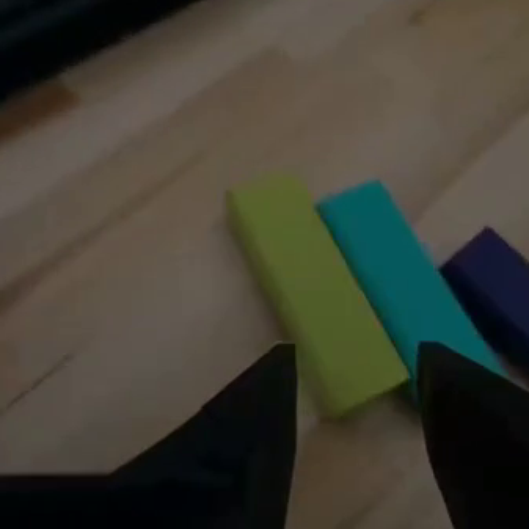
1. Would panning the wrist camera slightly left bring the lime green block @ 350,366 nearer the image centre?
No.
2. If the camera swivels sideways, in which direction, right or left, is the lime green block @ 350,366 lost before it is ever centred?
Left.
